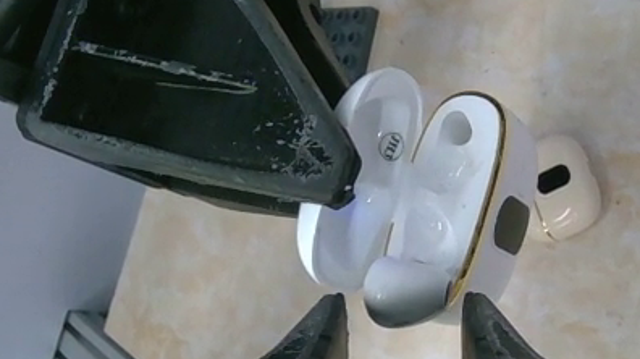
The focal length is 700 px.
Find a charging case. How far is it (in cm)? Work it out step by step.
Pixel: (440, 209)
Edges: (378, 324), (454, 95)
Size in the image = sqrt((454 - 378)^2 + (324 - 95)^2) = 241 px
Physical size: about 5.6 cm
Distance from the camera = focal length * physical size / size in the image = 700 * 5.6 / 241 = 16.3 cm
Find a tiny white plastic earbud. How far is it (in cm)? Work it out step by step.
Pixel: (406, 287)
Edges: (364, 292), (448, 292)
Size in the image = 448 - 364 = 84 px
Physical size: about 1.8 cm
Distance from the camera = focal length * physical size / size in the image = 700 * 1.8 / 84 = 15.0 cm
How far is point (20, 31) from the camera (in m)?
0.170
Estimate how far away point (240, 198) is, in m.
0.192
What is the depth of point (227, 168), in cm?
15.8
